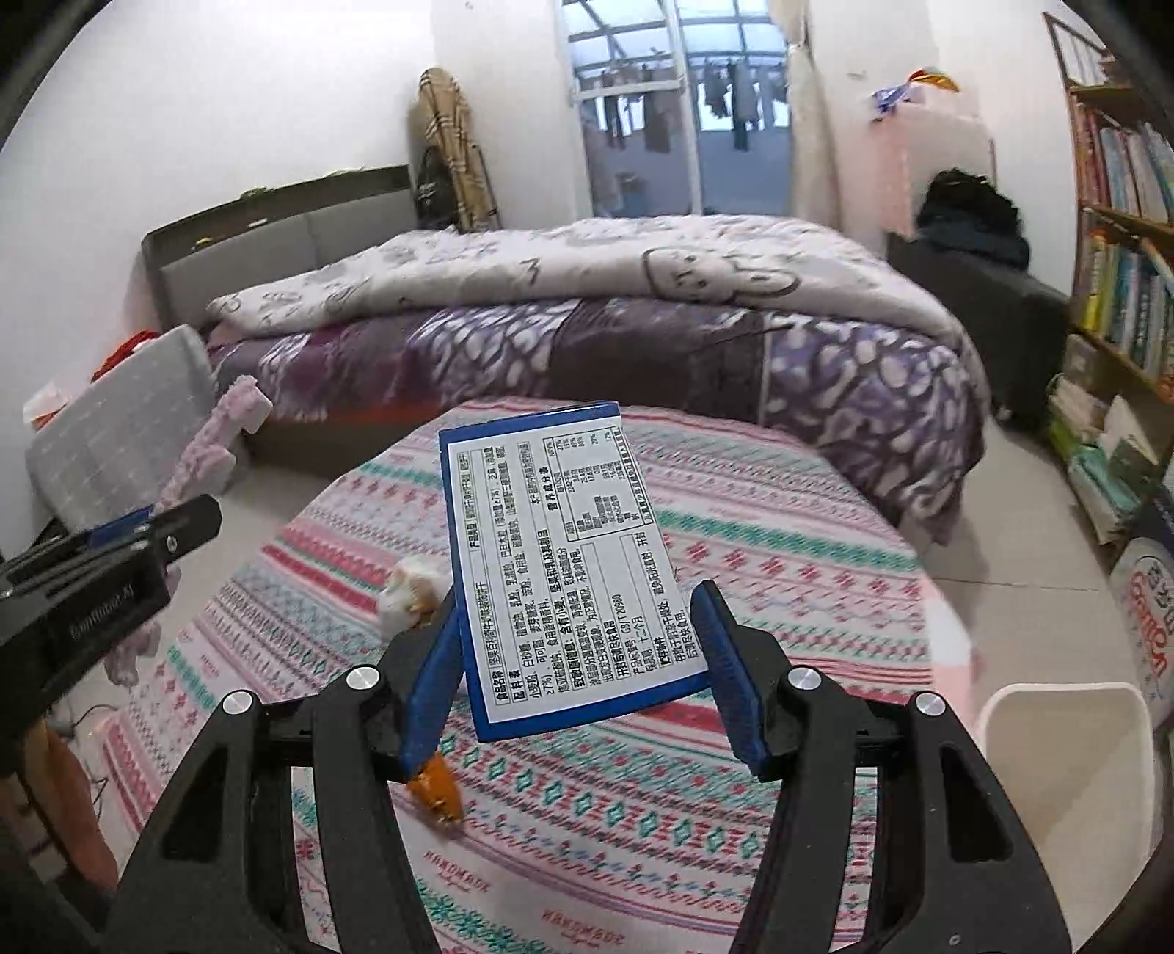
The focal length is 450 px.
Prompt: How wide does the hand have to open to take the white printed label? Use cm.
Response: 5.1

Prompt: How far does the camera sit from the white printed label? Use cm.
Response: 11.1

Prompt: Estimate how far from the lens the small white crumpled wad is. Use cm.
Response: 29.1

